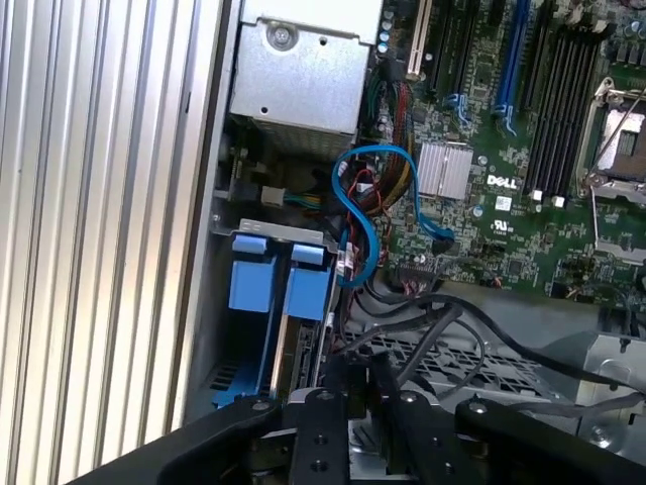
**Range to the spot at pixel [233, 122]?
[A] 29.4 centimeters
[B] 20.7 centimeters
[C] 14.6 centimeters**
B

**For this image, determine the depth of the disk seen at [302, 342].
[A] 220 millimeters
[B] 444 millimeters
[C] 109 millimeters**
A

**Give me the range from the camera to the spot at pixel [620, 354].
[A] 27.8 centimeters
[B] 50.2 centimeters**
A

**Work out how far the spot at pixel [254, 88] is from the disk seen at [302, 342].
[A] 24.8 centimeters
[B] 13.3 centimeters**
B

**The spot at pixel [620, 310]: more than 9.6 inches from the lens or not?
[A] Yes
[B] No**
A

